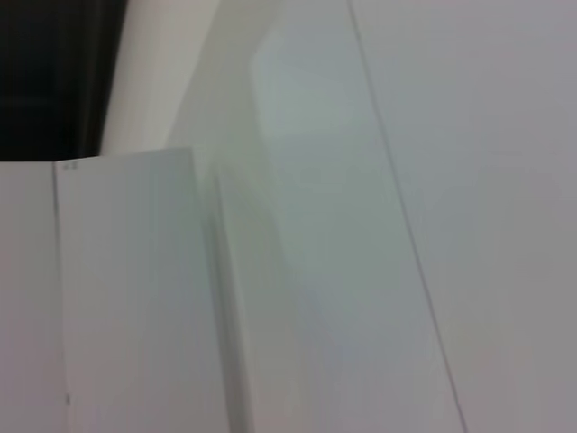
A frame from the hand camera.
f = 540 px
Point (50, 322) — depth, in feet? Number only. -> 4.3
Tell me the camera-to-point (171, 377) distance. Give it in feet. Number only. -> 4.2
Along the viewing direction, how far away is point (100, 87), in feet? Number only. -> 8.9
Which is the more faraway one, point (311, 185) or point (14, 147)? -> point (14, 147)
